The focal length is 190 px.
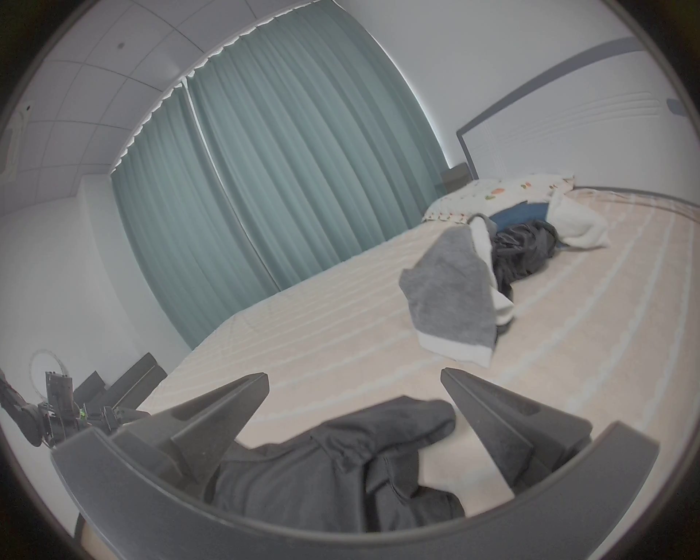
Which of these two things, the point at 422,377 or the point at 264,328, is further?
the point at 264,328

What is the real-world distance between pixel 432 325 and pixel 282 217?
1.442 m

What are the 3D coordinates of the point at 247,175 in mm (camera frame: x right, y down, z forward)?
(-829, -852, 1301)

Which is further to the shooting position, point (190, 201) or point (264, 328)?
point (190, 201)

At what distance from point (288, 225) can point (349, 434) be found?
4.883ft

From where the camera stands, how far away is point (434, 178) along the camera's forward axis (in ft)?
4.300

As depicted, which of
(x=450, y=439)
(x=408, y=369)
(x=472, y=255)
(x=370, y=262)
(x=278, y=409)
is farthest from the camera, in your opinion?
(x=370, y=262)

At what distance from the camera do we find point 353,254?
150.6cm

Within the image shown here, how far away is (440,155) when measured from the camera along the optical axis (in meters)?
1.237

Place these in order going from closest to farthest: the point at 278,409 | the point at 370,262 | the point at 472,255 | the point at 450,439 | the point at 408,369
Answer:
the point at 450,439, the point at 472,255, the point at 408,369, the point at 278,409, the point at 370,262

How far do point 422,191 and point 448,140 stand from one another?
43.2 centimetres

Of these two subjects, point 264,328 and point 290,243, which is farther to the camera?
point 290,243

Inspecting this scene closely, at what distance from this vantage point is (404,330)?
322mm

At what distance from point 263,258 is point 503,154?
1777 mm

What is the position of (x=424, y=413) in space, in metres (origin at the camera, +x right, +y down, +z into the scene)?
(0.063, 0.111, 0.131)

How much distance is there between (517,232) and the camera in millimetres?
261

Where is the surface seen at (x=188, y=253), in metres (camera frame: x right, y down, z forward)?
(-1.594, -0.261, 1.517)

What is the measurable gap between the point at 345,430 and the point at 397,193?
4.929ft

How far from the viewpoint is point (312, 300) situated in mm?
735

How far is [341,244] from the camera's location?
4.868 feet

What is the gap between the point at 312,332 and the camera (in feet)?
1.572

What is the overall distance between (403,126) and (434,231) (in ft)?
3.400

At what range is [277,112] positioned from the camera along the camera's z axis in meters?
1.134
